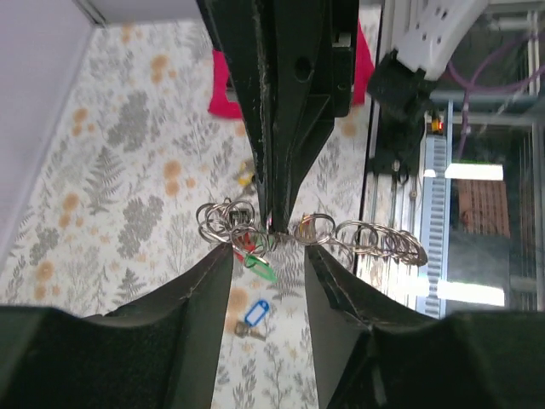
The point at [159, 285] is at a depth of 58.7 cm.
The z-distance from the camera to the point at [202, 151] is 65.0 cm.
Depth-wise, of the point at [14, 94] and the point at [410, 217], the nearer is the point at [410, 217].
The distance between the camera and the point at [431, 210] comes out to 51.6 cm.
